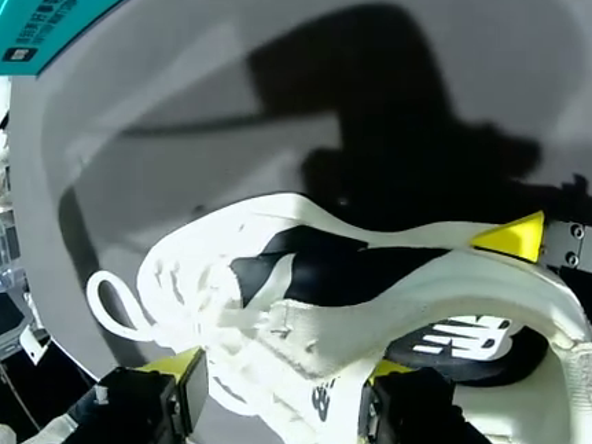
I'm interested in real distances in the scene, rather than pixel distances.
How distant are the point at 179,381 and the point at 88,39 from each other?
410mm

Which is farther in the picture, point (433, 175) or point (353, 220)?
point (353, 220)

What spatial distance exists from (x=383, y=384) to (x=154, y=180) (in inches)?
9.45

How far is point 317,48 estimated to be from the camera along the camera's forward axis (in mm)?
163

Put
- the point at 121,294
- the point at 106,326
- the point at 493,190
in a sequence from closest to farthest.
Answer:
the point at 493,190
the point at 121,294
the point at 106,326

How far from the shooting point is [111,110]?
0.808ft

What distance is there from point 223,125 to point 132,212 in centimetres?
13.8

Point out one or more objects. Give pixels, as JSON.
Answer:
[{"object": "shoe", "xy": [408, 289]}]

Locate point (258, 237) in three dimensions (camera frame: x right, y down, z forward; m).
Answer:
(-0.020, 0.008, 0.155)

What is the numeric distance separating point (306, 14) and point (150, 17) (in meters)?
0.167

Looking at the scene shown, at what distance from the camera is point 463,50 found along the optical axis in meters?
0.130

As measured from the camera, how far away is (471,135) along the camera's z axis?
0.141 metres

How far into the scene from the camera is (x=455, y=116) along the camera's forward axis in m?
0.142

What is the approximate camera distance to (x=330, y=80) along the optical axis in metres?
0.166

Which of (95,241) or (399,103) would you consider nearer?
(399,103)

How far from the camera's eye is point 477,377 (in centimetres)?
11.7

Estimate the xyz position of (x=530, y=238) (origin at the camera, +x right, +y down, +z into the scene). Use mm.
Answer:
(100, 4, 93)

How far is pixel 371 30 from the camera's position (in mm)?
148
